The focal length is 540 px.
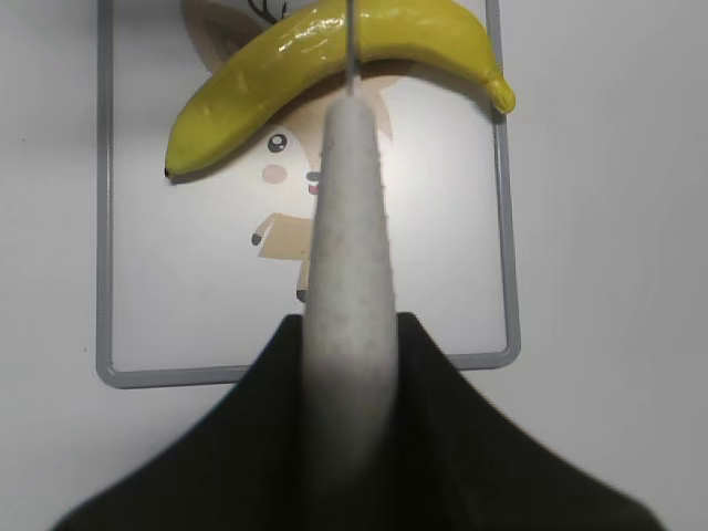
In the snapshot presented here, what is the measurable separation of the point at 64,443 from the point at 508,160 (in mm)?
280

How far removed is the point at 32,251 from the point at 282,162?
5.51 inches

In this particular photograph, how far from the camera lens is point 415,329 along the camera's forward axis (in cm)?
10.9

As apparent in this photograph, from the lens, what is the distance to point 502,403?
0.297m

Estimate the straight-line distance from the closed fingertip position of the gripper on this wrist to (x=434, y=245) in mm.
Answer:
184

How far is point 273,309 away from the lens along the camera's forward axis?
289 millimetres

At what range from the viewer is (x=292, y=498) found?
8.8cm

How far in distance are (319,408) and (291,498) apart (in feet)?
0.047

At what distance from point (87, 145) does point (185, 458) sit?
27.1cm

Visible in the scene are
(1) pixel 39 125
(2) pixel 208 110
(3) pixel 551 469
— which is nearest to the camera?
(3) pixel 551 469

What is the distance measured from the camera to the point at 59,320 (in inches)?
11.31

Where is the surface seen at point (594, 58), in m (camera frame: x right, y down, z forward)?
(0.137, -0.107, 0.315)

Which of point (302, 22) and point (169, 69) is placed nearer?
point (302, 22)

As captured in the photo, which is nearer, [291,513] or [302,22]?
[291,513]

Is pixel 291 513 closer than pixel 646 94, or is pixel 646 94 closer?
pixel 291 513

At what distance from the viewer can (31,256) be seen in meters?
0.289

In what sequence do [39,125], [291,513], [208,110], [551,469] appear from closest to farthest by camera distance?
1. [551,469]
2. [291,513]
3. [208,110]
4. [39,125]

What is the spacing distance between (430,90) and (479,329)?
13.5 centimetres

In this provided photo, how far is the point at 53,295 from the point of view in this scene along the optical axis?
288 mm

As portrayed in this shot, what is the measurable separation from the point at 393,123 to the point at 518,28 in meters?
0.092

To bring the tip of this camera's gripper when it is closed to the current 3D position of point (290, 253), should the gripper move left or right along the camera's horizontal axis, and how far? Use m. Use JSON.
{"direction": "left", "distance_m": 0.034}

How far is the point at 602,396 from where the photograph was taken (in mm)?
301

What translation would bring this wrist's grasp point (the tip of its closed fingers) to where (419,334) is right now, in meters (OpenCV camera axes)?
(0.014, -0.008, -0.015)

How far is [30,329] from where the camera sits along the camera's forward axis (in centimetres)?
28.6

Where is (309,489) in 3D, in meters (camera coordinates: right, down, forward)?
(-0.007, 0.039, 0.086)

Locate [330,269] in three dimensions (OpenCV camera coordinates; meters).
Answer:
(-0.005, 0.004, 0.096)

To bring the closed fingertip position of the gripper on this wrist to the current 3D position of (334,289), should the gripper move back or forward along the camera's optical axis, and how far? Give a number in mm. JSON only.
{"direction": "back", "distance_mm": 27}
